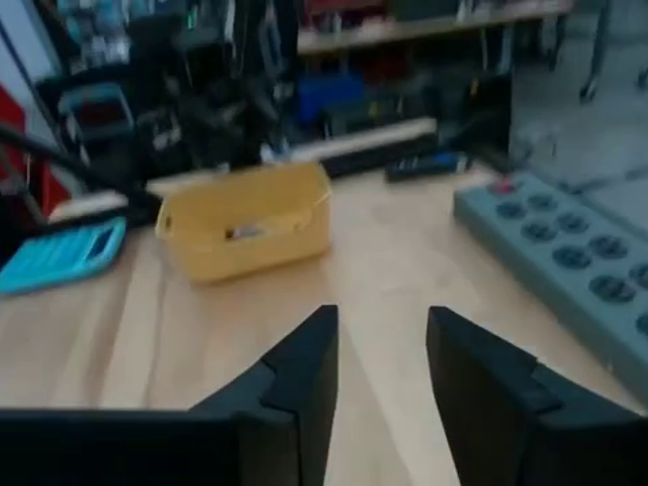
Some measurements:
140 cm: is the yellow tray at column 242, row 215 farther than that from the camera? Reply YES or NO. NO
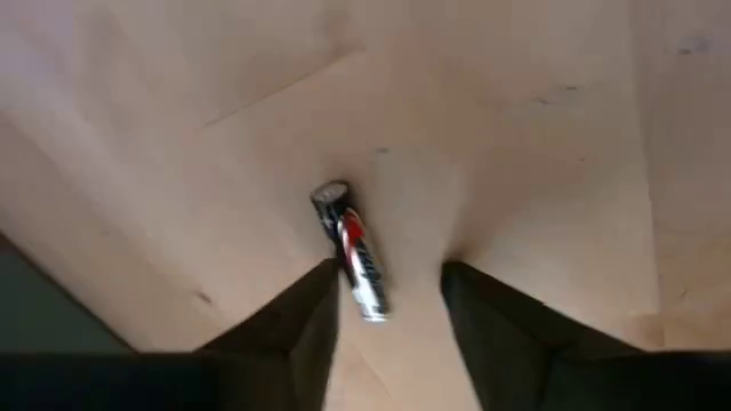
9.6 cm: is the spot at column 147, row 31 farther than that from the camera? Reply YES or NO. NO
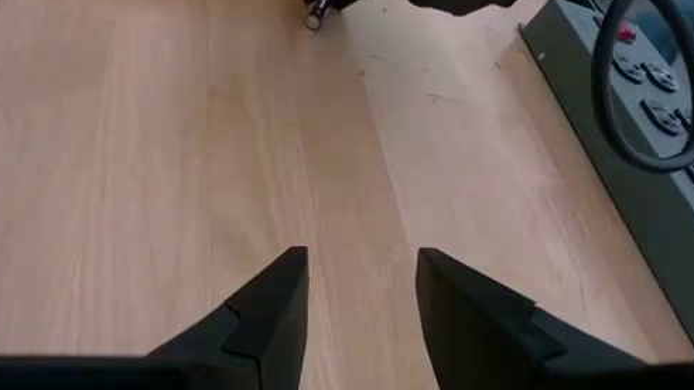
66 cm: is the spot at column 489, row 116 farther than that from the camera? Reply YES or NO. NO
